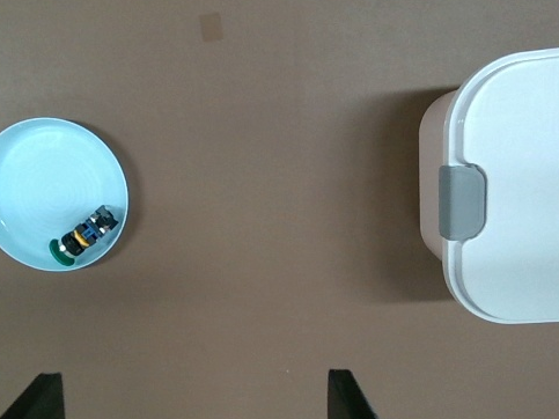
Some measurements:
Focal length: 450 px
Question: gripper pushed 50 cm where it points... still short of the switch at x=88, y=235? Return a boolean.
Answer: false

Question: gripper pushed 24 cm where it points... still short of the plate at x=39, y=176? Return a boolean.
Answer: true

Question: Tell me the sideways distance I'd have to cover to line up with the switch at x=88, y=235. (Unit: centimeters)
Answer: left by 14.9 cm

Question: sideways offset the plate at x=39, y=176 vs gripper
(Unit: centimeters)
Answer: left by 21.7 cm

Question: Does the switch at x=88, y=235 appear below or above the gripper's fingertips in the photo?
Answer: above

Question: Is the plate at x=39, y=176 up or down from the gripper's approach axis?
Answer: up

